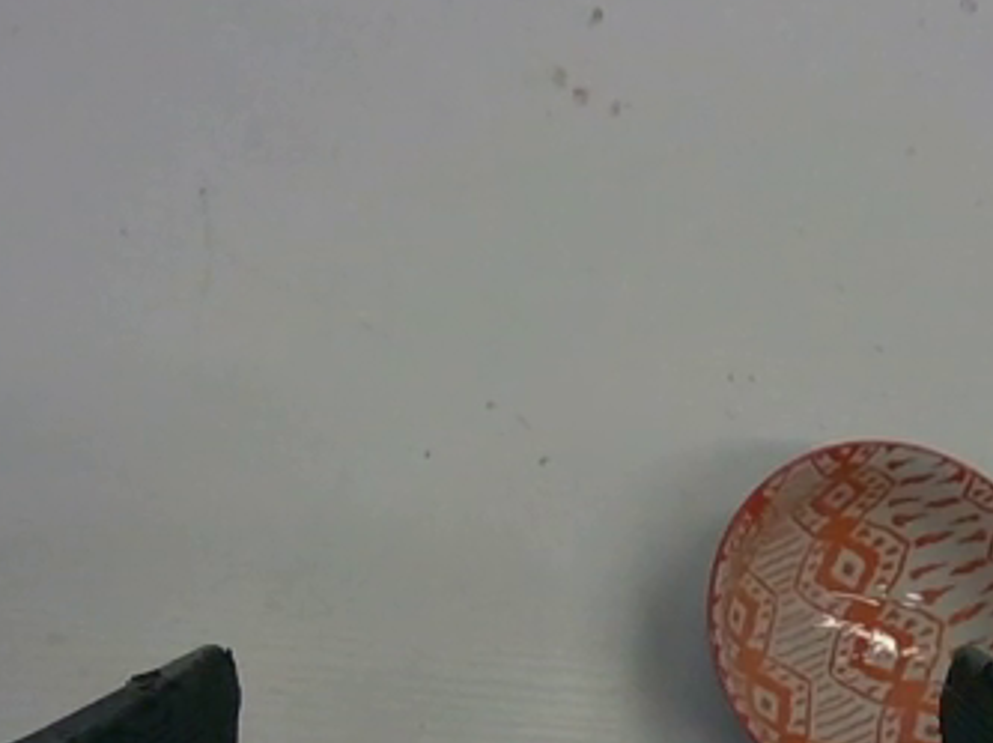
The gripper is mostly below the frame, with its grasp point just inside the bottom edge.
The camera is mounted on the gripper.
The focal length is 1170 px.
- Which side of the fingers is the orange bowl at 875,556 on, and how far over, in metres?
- Right: 0.09m
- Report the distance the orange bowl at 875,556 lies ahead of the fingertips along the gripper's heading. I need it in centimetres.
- 18cm
